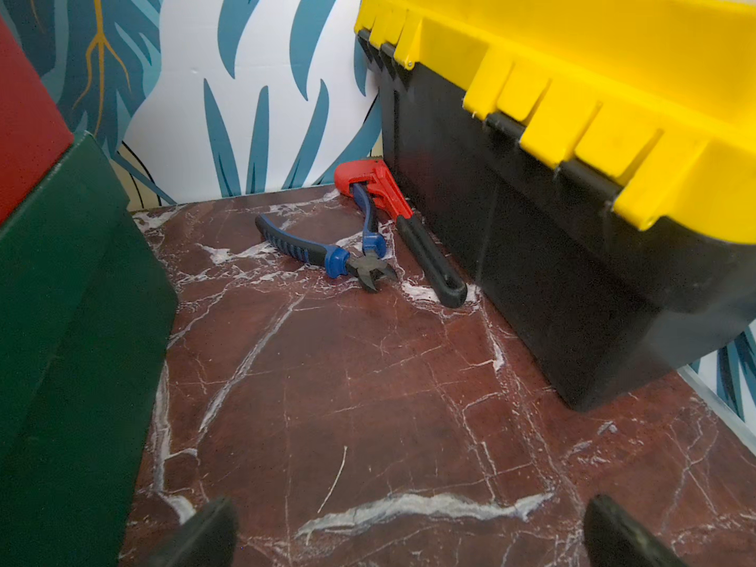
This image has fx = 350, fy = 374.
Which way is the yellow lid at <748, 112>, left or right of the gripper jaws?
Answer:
Right.
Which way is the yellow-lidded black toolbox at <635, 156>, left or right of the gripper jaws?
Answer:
Right.
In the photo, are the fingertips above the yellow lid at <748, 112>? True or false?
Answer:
False.
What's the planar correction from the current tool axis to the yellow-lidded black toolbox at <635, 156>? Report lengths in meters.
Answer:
0.076 m right; 0.078 m up.
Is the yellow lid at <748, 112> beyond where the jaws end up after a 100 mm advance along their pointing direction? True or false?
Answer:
False.
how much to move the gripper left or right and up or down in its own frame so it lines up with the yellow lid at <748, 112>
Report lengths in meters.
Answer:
0.097 m right; 0.090 m up.
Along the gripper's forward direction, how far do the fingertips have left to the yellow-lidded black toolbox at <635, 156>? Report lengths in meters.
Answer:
0.067 m.
